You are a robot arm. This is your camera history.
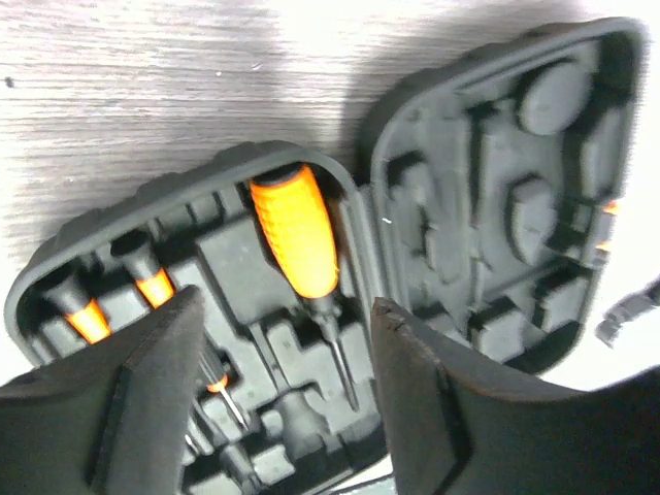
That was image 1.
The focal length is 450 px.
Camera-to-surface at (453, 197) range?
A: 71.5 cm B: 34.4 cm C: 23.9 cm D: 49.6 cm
C

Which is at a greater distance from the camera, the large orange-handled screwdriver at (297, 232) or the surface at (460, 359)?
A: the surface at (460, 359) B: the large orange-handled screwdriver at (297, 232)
B

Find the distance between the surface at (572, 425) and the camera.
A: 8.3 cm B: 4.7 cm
B

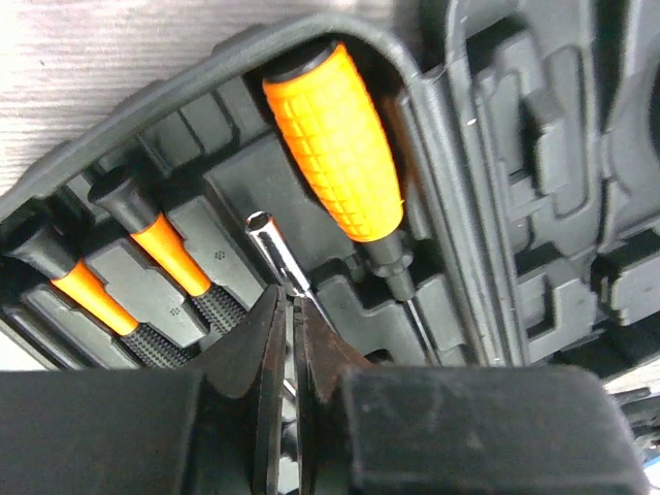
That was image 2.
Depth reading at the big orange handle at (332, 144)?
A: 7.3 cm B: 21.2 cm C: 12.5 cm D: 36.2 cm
C

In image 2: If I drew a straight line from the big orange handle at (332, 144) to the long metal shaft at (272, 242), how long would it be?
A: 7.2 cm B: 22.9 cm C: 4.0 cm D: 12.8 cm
C

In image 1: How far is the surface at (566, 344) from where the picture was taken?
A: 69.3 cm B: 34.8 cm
B

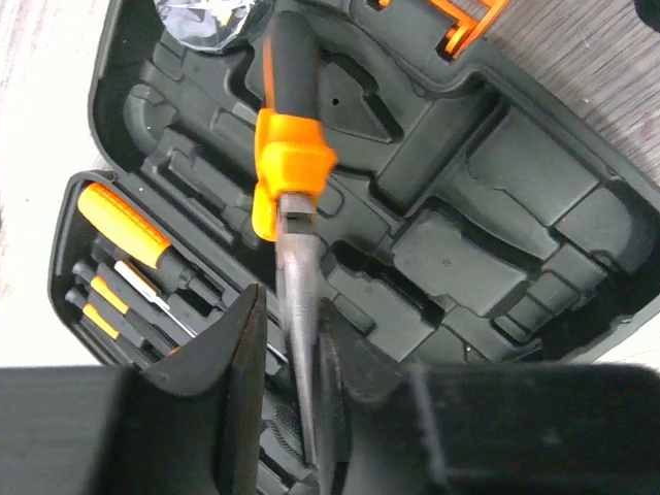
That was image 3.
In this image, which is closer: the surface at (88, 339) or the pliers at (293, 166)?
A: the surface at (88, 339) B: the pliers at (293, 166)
B

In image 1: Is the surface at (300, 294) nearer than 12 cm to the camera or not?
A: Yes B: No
B

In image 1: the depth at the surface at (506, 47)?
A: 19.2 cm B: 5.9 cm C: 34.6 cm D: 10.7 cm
A

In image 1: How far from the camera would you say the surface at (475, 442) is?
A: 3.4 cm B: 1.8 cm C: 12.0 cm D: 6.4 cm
D

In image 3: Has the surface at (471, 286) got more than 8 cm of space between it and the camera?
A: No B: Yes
B

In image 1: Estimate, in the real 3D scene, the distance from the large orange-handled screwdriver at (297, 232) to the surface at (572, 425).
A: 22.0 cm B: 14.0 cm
B

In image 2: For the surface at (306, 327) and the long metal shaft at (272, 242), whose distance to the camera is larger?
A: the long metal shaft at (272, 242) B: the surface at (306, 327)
A

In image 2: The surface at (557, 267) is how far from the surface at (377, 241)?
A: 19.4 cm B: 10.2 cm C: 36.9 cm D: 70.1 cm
B

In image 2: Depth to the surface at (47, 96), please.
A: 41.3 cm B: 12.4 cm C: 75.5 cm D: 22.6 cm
B

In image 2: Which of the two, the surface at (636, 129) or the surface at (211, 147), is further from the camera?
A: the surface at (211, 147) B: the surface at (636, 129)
B

